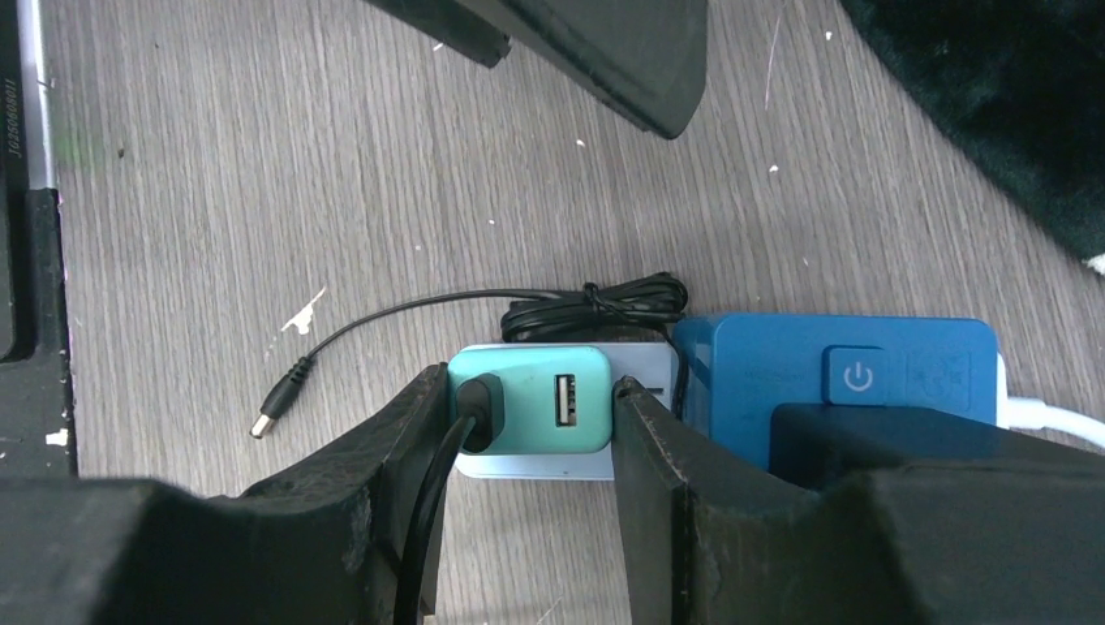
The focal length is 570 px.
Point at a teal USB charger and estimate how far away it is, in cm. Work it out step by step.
Location: (558, 380)
Edge pixels: (529, 348), (531, 454)
Size in pixels = √((531 − 529)² + (454 − 348)²) = 106 px
Real size ≈ 2.5 cm
Distance from the camera = focal length × real size / size in pixels = 570 × 2.5 / 106 = 13.4 cm
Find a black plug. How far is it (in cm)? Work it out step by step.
Location: (481, 404)
Edge pixels: (479, 375), (479, 452)
Size in pixels = 452 − 375 = 77 px
Real size ≈ 1.7 cm
Distance from the camera = focal length × real size / size in pixels = 570 × 1.7 / 77 = 12.6 cm
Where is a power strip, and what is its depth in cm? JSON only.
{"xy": [643, 361], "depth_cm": 17.9}
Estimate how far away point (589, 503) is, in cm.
20.5
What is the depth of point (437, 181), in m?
0.219
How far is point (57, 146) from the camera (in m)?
0.233
